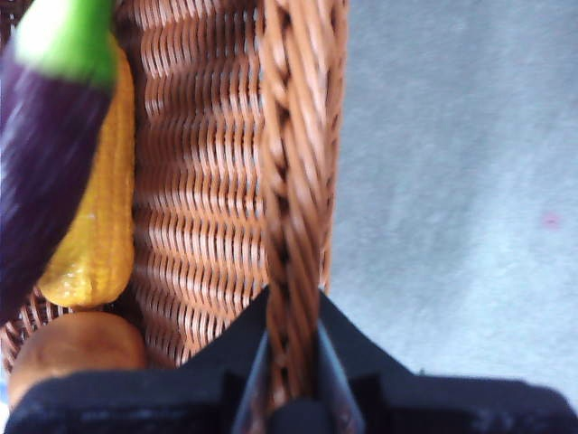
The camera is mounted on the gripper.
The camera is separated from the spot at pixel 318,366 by 9 cm.
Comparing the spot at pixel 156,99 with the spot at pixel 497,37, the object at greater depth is the spot at pixel 497,37.
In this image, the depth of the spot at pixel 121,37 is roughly 22 cm.
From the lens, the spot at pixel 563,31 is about 26 cm away.
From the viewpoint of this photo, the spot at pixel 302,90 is 9 cm away.
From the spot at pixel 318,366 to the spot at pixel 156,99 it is 17 cm.
